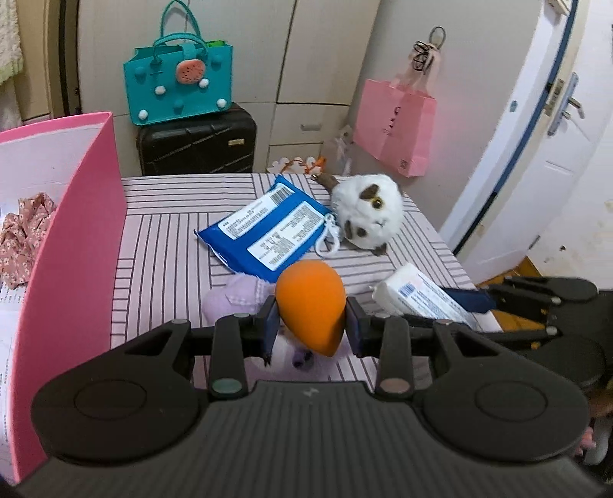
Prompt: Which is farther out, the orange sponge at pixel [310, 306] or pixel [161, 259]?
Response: pixel [161, 259]

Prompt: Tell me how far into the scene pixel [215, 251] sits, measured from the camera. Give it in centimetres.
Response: 22.7

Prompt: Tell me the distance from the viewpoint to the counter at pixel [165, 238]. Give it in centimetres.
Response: 24.2

